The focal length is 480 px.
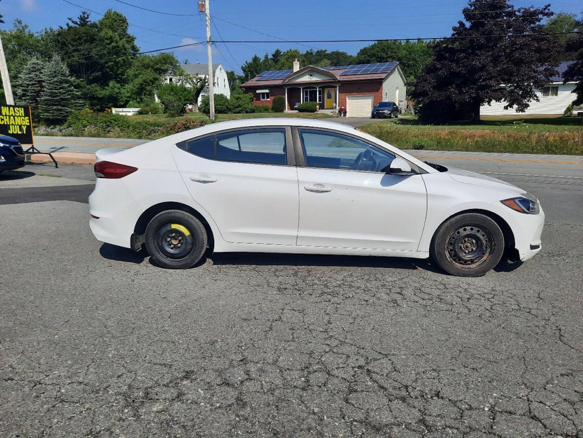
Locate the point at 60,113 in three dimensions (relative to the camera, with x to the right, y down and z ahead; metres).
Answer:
(-18.48, -8.40, 38.19)

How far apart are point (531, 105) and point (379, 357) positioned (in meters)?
56.1

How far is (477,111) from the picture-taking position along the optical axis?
123 ft

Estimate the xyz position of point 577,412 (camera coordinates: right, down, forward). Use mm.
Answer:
(1712, 1158, 2861)

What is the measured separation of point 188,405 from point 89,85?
202 ft

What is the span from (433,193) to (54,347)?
372cm

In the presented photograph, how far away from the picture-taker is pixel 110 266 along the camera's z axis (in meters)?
5.43

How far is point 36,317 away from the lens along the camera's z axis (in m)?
4.05

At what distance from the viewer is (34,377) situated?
316 centimetres

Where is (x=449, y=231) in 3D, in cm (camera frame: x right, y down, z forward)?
(165, 13, 500)

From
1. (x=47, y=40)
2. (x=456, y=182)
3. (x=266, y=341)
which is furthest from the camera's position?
(x=47, y=40)

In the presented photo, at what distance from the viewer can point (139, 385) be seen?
122 inches

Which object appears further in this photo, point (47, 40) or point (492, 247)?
point (47, 40)

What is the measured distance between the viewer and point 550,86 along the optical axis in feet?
162

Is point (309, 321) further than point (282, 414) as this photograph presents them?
Yes

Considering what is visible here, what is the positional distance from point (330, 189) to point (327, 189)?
0.03 m

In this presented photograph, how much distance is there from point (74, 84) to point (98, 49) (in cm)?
2022

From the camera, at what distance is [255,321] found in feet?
13.2

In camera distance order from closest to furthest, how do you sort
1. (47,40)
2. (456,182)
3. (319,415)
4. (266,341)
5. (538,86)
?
1. (319,415)
2. (266,341)
3. (456,182)
4. (538,86)
5. (47,40)

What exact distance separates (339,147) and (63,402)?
3.50 metres

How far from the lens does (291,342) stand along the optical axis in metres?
3.67

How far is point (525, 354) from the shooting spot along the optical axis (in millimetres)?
3521

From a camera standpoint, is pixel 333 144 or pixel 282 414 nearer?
pixel 282 414
